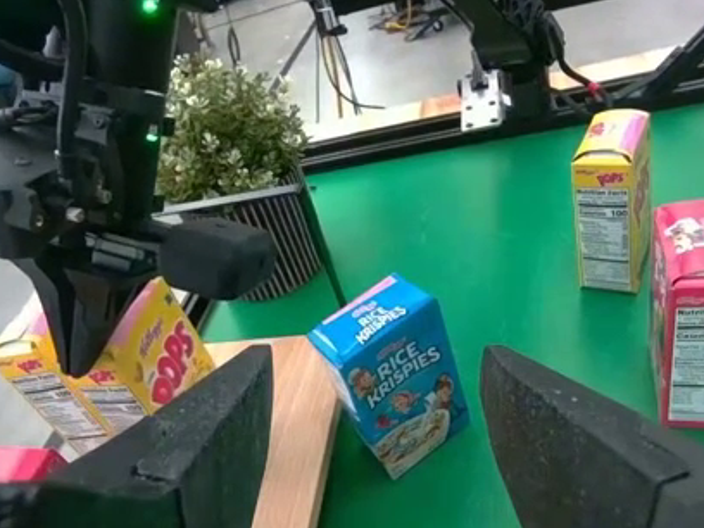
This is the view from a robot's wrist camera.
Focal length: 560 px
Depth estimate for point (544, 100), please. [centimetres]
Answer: approx. 68.2 cm
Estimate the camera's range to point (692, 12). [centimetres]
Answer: approx. 262.8 cm
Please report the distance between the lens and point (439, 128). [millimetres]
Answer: approx. 761 mm
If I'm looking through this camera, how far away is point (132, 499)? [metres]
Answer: approx. 0.048 m
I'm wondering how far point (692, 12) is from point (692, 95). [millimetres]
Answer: approx. 2503 mm
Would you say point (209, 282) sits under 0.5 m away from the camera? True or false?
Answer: true
